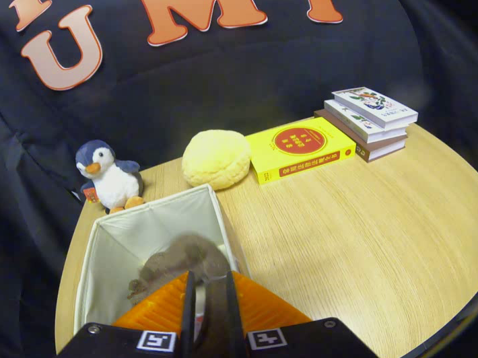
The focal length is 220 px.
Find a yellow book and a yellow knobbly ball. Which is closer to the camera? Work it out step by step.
Yellow book: at (302, 145), depth: about 49.6 cm
Yellow knobbly ball: at (216, 158), depth: about 44.7 cm
Comparison: 44.7 < 49.6
Closer to the camera: yellow knobbly ball
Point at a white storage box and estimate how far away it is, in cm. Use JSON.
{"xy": [132, 234], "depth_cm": 33.1}
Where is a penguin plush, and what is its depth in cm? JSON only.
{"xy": [114, 177], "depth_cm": 51.7}
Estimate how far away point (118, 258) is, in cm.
30.8
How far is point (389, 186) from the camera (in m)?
0.359
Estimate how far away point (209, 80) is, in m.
0.596
